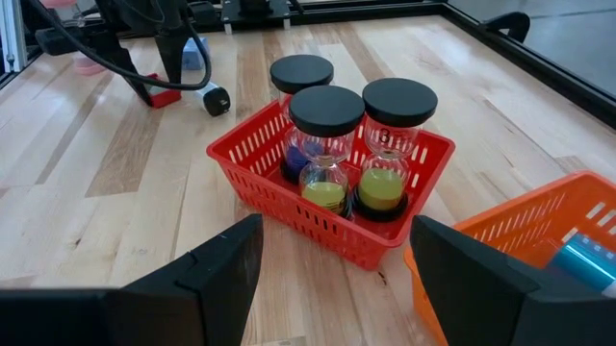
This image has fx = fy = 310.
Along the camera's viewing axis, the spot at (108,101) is 39.8 centimetres out.
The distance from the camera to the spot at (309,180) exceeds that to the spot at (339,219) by 4.7 centimetres.
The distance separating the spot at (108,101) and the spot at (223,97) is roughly 16.4 centimetres.
